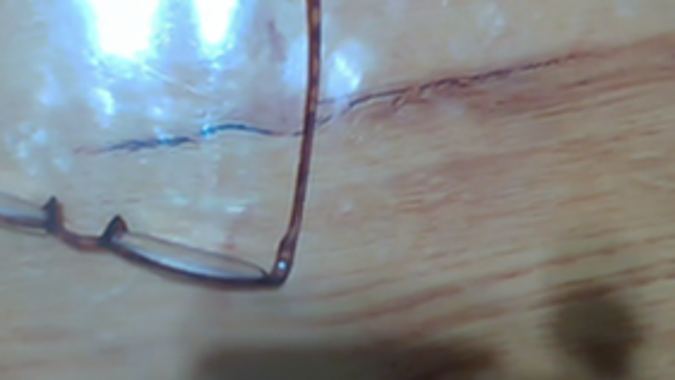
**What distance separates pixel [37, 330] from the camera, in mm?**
348mm

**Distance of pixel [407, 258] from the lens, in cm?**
36.2cm

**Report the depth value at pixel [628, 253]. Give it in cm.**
37.1cm

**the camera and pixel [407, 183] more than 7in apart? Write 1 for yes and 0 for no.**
1

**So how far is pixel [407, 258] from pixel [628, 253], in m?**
0.072m

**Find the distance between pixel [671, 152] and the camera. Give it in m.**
0.371m

